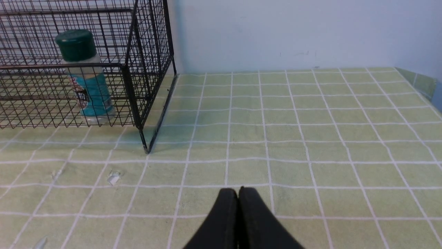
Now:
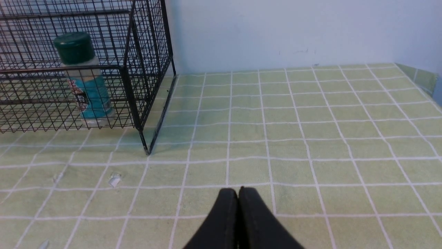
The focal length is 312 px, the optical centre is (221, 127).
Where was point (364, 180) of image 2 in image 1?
[363, 183]
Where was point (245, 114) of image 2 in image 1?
[245, 115]
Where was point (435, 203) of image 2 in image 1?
[433, 207]
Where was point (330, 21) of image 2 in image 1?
[331, 24]
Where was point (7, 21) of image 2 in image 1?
[9, 17]
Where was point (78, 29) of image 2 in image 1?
[79, 27]
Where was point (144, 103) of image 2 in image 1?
[144, 101]
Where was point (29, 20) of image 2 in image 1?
[31, 16]
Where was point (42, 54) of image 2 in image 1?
[43, 50]
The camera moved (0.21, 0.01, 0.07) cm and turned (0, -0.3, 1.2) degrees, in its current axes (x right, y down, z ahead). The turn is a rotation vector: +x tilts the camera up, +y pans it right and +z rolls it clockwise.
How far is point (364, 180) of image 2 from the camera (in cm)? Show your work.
Same point in image 1: (363, 183)
Lens distortion: small
Without the rotation = (363, 183) rotated by (0, 0.3, -1.2) degrees = (366, 180)
Parallax in x = 366 - 364 = 2 px, too small to triangulate
Depth by eye ≈ 36.7 cm
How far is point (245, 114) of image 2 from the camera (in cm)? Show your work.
Same point in image 1: (245, 115)
Lens distortion: small
Without the rotation = (245, 115) rotated by (0, 0.3, -1.2) degrees = (246, 114)
Parallax in x = 246 - 245 = 1 px, too small to triangulate
Depth by eye ≈ 49.4 cm
